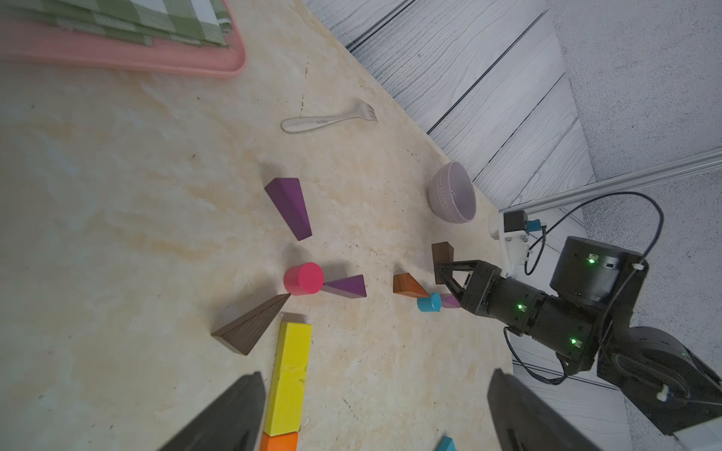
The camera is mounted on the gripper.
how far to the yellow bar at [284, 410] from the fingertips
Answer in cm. Approx. 17.9 cm
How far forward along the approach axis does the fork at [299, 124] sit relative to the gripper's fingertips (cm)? Approx. 27.7 cm
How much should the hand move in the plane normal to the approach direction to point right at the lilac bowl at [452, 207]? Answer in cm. Right 14.9 cm and down 7.0 cm
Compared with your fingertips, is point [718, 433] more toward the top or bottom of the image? Bottom
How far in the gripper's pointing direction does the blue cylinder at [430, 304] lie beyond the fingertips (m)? Approx. 0.249 m
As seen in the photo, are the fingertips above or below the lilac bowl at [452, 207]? Below
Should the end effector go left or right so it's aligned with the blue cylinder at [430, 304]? Right
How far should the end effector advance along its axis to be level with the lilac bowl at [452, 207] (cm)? Approx. 36.6 cm
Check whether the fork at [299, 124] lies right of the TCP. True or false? False
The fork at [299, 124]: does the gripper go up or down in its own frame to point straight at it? Up
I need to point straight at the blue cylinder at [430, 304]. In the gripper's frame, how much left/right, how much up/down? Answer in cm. Right 9.5 cm and down 17.8 cm
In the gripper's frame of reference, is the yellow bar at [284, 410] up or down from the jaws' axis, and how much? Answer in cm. Down 14.3 cm
